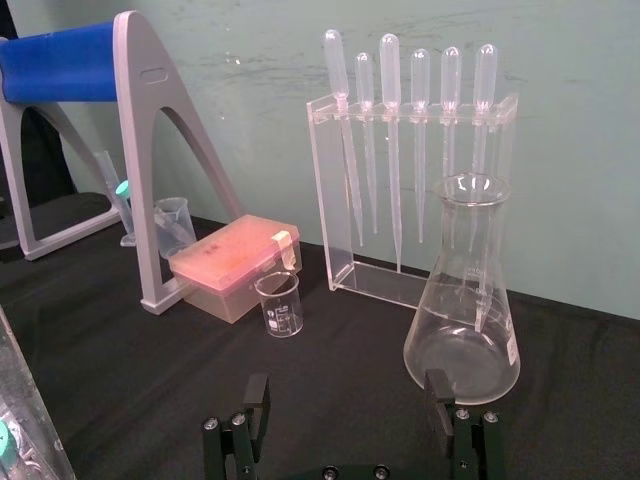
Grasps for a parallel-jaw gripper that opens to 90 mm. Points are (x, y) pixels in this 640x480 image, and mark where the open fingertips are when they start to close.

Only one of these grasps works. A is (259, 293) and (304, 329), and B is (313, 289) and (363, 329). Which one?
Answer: A

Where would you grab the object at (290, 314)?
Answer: [[250, 316], [313, 301]]

